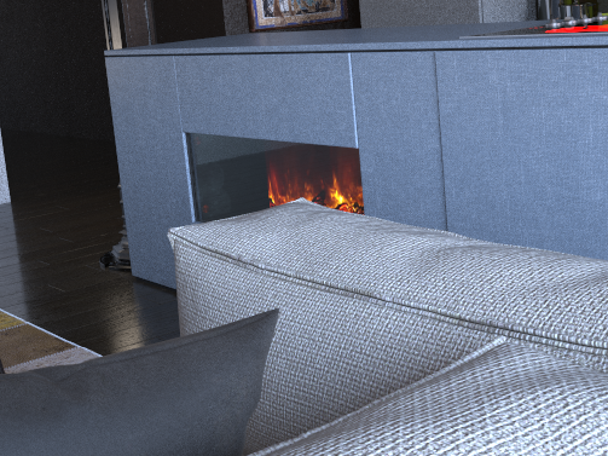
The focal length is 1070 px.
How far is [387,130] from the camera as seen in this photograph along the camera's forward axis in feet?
8.72

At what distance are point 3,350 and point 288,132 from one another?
43.2 inches

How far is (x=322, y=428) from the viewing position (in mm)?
890

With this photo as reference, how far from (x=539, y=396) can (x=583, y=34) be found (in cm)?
151

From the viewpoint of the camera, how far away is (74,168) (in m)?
6.87

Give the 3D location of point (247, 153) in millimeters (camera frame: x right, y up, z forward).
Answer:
(-171, 226, 3213)

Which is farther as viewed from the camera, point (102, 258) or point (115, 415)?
point (102, 258)

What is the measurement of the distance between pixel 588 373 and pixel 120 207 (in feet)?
15.2

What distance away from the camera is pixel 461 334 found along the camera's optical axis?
3.73 ft

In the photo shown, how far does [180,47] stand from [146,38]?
721 mm

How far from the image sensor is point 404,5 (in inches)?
230

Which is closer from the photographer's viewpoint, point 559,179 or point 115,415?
point 115,415

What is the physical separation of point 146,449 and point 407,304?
45cm

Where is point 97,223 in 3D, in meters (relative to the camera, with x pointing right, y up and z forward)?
(-0.97, 0.02, 5.05)

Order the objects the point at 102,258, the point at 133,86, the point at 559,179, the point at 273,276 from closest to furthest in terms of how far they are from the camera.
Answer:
1. the point at 273,276
2. the point at 559,179
3. the point at 133,86
4. the point at 102,258

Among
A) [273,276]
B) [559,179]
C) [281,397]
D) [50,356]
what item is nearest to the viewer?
[281,397]

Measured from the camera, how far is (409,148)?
8.55 feet

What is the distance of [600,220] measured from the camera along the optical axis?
2188mm

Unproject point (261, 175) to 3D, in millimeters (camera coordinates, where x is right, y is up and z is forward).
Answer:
(-125, 155, 3176)

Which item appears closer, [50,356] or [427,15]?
[50,356]

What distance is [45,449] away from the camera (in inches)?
30.8

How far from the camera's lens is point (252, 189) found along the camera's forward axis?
323 cm

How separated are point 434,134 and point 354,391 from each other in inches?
55.0
